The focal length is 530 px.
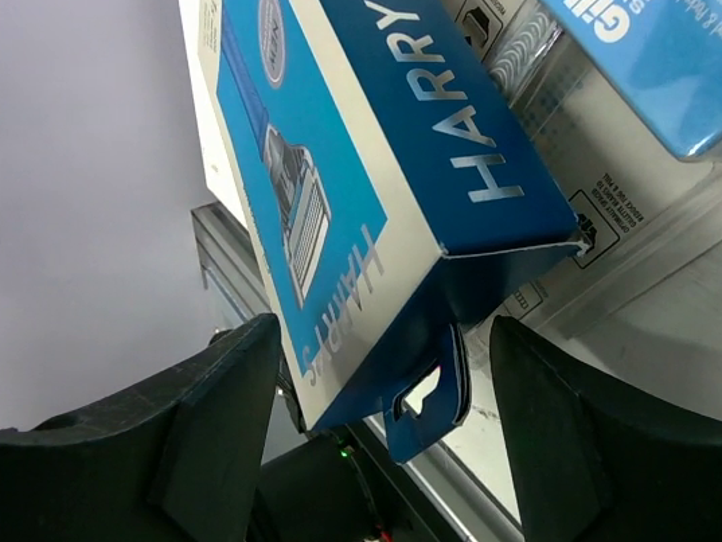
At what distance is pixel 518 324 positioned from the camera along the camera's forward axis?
12.8 centimetres

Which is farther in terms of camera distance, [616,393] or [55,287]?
[55,287]

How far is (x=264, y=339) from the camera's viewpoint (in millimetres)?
137

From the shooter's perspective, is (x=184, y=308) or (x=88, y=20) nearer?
(x=88, y=20)

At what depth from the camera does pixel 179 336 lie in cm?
55.5

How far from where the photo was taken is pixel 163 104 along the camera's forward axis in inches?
16.98

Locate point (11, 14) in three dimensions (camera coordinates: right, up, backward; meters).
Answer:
(-0.231, 0.170, -0.352)

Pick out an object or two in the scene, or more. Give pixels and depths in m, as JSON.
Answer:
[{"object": "blue box", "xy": [362, 159], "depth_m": 0.108}]

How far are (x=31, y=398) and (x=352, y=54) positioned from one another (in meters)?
0.515

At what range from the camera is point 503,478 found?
0.666 feet

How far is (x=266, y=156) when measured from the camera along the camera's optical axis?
0.170m

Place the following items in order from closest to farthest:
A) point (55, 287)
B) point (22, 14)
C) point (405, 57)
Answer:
point (405, 57) < point (22, 14) < point (55, 287)

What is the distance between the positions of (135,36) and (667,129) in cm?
41.0

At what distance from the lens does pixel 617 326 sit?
0.136 m

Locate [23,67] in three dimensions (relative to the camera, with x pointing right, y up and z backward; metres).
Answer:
(-0.234, 0.141, -0.370)

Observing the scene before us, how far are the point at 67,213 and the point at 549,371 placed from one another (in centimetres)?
43.8

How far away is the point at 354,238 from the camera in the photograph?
0.118m

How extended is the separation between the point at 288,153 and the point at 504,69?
0.207ft
